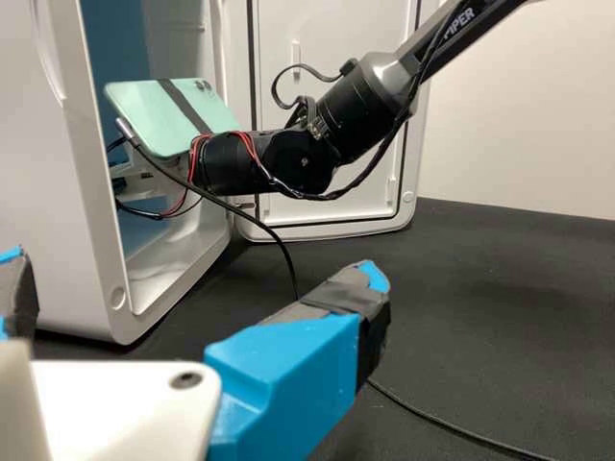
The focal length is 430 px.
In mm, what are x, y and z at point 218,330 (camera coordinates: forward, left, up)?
(408, 82, -94)

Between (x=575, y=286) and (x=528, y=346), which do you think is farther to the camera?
(x=575, y=286)

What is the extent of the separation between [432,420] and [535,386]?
0.096 m

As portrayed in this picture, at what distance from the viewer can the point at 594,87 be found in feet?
2.056

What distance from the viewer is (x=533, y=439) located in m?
0.296

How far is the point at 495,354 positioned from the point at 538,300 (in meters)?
0.123

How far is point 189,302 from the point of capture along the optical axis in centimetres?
45.4

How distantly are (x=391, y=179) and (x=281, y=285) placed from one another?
0.234 metres

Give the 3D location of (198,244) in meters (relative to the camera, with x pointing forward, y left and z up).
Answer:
(0.529, 0.132, -0.015)

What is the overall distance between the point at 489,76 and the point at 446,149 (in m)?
0.124

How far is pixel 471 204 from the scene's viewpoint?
0.744m

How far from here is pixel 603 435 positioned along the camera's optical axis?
0.982 feet

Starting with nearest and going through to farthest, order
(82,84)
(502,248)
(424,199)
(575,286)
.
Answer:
1. (82,84)
2. (575,286)
3. (502,248)
4. (424,199)

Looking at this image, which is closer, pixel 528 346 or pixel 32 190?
pixel 32 190

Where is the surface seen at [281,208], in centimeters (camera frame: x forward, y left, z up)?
(58.4, 3.3, 3.2)

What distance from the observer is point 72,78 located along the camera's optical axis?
28.7cm

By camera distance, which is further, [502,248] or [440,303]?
[502,248]

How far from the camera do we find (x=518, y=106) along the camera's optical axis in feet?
2.190

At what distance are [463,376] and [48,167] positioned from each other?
35.1cm

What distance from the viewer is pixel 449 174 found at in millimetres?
736

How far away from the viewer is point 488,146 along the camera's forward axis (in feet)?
2.296

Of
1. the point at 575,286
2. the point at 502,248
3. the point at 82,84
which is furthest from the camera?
the point at 502,248

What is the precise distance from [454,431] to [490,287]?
8.86 inches
